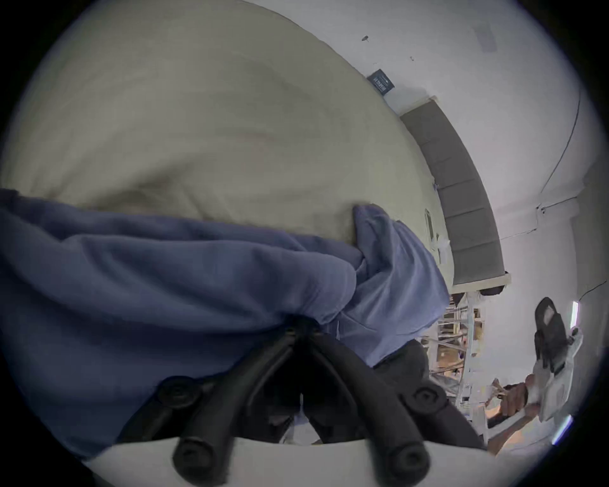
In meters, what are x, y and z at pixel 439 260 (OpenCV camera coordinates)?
(0.499, 0.059, 0.548)

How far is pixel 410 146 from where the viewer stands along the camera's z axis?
65.3 cm

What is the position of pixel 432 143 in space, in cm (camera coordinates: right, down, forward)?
(73.2, -58.0, 75.5)

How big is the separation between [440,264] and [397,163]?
0.42 meters

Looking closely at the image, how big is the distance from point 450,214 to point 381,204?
739 millimetres

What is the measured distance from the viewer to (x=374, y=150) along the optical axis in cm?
29.2

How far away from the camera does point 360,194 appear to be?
216 mm

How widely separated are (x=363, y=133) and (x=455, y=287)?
826 millimetres

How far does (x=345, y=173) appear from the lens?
204 millimetres

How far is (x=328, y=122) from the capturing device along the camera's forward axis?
0.20 m

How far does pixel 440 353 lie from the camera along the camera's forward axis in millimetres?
2102

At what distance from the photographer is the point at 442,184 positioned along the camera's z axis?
717mm

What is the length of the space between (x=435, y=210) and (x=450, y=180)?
0.867 feet

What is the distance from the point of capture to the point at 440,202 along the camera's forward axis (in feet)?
2.37

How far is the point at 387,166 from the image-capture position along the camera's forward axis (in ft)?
1.05

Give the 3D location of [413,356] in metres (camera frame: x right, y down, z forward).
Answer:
(0.191, 0.197, 0.237)

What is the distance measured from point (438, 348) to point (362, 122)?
3474 mm
